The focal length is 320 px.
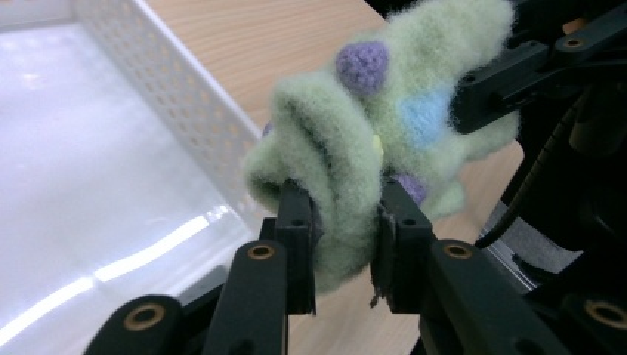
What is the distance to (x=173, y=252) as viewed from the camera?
217mm

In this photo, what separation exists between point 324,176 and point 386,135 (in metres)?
0.02

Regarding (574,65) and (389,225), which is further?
(574,65)

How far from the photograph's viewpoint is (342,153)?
84mm

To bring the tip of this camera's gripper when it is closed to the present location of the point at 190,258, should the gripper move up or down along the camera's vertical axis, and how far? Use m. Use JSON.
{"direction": "down", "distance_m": 0.048}

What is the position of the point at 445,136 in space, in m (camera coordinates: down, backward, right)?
(-0.013, -0.104, 0.043)

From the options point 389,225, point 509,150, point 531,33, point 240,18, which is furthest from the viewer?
point 509,150

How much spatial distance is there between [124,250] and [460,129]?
20.8cm

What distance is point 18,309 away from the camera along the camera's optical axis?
0.17 metres

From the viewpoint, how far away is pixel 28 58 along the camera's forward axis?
0.819ft

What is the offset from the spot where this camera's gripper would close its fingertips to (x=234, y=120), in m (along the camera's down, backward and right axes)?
(-0.042, -0.083, -0.058)

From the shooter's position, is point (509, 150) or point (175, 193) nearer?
point (175, 193)

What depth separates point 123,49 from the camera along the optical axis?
252 millimetres

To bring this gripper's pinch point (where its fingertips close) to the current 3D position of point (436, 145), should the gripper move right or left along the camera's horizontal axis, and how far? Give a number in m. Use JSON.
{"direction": "right", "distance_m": 0.028}

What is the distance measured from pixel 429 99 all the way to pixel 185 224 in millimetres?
193

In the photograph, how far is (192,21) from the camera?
344mm

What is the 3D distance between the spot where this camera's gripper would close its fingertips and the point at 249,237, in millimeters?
146

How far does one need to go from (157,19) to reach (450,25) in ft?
0.61

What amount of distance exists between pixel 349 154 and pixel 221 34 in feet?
1.07

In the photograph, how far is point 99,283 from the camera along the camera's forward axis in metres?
0.19

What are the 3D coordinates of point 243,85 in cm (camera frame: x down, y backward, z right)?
(-9.4, -32.4, -7.1)

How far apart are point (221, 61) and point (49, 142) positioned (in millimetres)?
168

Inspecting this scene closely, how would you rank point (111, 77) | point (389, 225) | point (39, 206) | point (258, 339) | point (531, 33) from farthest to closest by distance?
point (111, 77)
point (39, 206)
point (531, 33)
point (389, 225)
point (258, 339)

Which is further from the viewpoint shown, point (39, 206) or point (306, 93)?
point (39, 206)

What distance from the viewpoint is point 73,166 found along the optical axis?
8.71 inches

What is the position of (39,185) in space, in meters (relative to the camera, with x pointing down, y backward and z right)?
(0.005, -0.207, -0.178)

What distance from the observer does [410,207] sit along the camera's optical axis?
0.08m
